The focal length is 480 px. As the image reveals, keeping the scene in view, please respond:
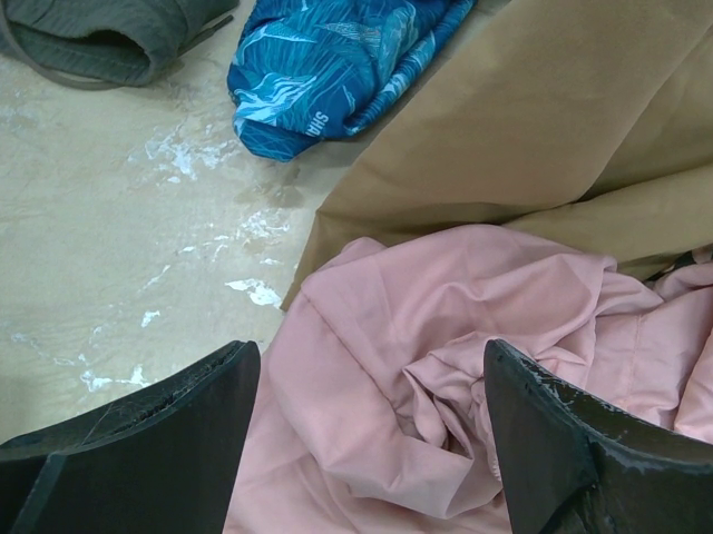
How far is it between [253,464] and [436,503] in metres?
0.106

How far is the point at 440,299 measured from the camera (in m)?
0.264

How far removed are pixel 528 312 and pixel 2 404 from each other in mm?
312

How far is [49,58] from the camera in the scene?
0.354m

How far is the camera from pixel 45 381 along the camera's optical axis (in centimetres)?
30.4

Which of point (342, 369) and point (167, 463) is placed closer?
point (167, 463)

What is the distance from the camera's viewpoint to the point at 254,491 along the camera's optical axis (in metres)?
0.267

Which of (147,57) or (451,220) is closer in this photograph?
(451,220)

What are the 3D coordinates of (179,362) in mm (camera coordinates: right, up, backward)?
(-111, -60, -311)

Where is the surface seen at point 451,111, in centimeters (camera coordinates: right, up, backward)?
(4.1, 6.6, -20.0)

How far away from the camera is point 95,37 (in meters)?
0.350

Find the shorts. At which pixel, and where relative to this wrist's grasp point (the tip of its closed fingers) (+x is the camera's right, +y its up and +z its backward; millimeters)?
[439, 323], offset (42, -5, -115)

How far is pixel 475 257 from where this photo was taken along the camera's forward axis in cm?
28.0

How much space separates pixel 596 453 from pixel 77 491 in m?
0.072

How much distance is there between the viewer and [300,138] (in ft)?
1.019

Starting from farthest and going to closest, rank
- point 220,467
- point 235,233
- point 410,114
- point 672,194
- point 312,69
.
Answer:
1. point 235,233
2. point 312,69
3. point 672,194
4. point 410,114
5. point 220,467

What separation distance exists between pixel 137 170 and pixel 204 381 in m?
0.281

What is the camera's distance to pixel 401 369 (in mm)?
256
